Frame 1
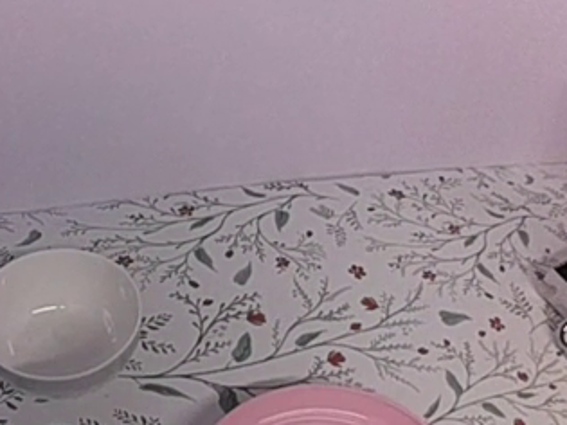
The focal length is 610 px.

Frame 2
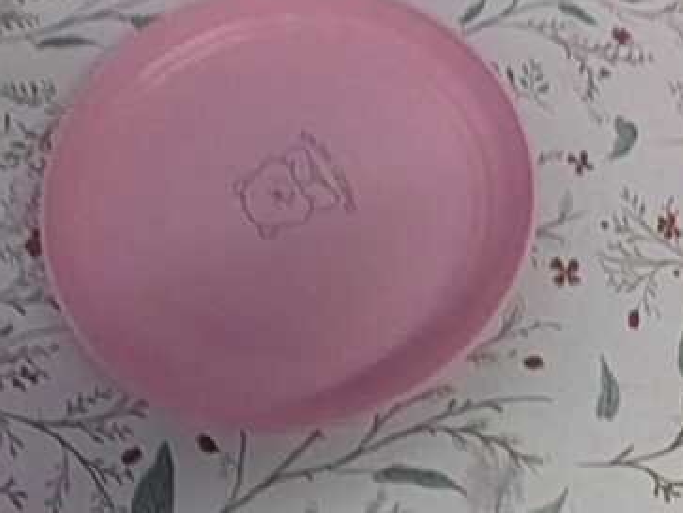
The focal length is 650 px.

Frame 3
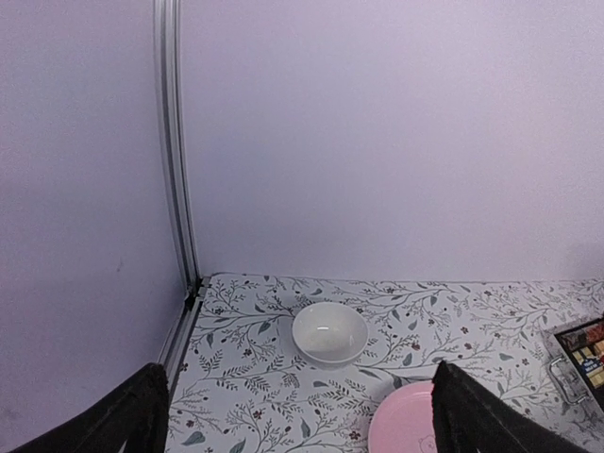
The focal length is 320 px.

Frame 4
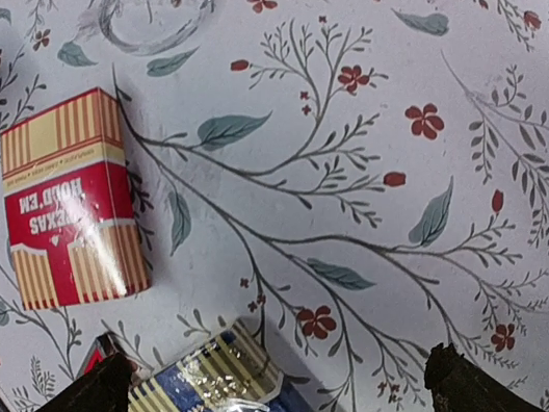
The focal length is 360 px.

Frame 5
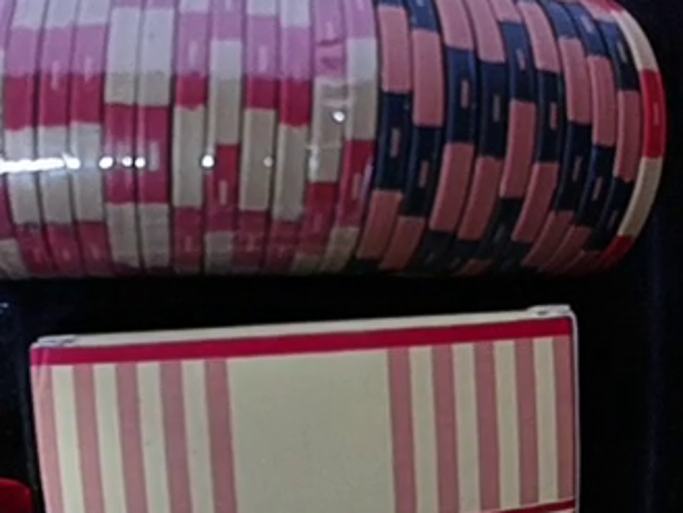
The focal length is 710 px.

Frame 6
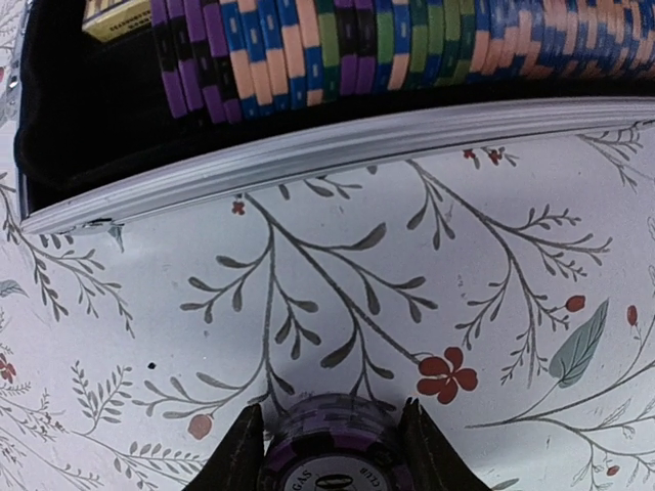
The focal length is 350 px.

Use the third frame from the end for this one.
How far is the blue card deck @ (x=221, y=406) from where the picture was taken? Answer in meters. 0.122
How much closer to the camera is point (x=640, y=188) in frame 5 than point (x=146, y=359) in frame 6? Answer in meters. 0.020
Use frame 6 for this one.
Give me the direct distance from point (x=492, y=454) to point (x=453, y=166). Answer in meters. 0.095
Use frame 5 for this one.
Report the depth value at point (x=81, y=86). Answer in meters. 0.064
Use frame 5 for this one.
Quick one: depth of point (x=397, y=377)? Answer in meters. 0.078
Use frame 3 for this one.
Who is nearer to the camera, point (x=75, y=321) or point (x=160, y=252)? point (x=75, y=321)
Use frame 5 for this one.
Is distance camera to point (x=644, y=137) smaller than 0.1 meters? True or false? True
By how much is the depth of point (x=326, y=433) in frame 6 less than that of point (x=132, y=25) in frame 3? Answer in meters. 0.249
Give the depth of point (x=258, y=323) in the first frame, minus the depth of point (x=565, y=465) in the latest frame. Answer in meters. 0.403
